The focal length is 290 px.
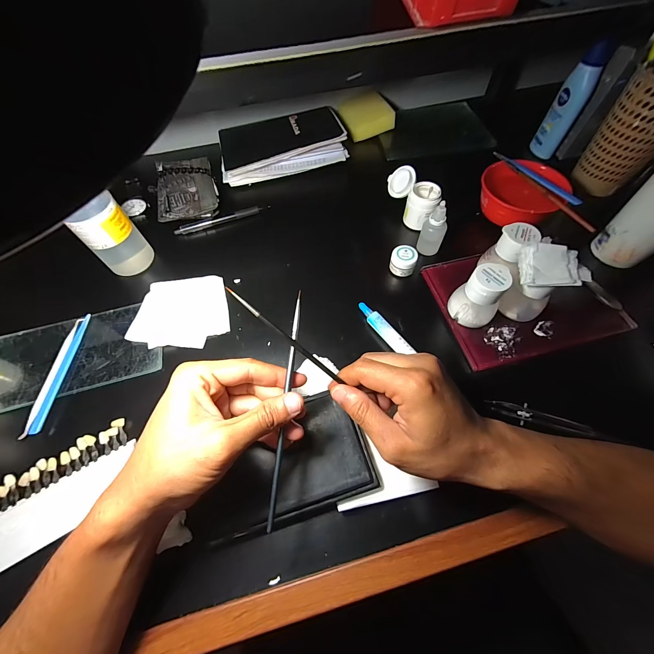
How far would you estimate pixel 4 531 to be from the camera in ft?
0.83

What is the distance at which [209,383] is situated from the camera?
21.0cm

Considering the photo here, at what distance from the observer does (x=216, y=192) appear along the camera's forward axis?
0.44m

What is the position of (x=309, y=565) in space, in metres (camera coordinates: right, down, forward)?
(-0.014, 0.197, 0.238)

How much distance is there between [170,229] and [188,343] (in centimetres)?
19.8

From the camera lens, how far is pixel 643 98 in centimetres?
34.6

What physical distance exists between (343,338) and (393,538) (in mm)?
197

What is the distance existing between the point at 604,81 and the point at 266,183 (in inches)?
20.13

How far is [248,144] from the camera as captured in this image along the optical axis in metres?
0.53

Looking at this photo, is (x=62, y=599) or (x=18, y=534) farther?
(x=18, y=534)

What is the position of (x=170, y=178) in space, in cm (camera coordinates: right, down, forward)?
(-23.7, -22.5, 43.6)

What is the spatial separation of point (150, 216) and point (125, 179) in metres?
0.13

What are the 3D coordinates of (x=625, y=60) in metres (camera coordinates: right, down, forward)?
(0.390, -0.348, 0.376)

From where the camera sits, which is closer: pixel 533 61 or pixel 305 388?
pixel 305 388

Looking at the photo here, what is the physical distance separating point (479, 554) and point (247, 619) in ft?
0.63

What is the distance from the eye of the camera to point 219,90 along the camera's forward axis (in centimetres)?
50.0

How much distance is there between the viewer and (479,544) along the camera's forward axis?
0.792 ft

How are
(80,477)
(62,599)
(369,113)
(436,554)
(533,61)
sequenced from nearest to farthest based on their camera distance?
(62,599) → (436,554) → (80,477) → (369,113) → (533,61)

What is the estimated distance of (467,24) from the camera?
0.33 metres

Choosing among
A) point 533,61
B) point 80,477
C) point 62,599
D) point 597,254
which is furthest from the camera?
point 533,61

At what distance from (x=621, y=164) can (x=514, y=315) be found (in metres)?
0.30

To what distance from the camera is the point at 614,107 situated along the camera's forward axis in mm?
381

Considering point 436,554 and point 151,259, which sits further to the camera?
point 151,259
